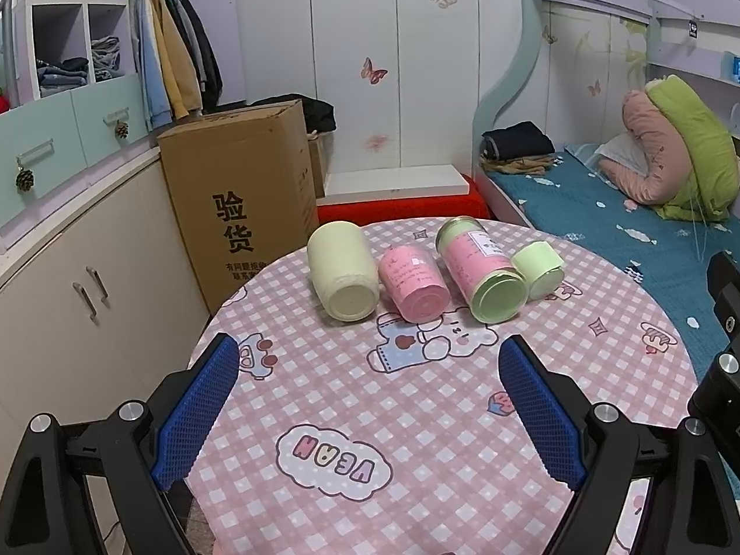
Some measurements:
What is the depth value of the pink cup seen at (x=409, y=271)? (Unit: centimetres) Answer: About 37 cm.
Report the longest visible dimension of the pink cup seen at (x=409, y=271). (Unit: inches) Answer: About 4 in.
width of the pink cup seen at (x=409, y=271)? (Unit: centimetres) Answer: About 6 cm.
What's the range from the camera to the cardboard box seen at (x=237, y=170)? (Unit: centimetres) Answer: About 104 cm.
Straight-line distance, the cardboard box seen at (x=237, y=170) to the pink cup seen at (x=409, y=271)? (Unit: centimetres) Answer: About 83 cm.
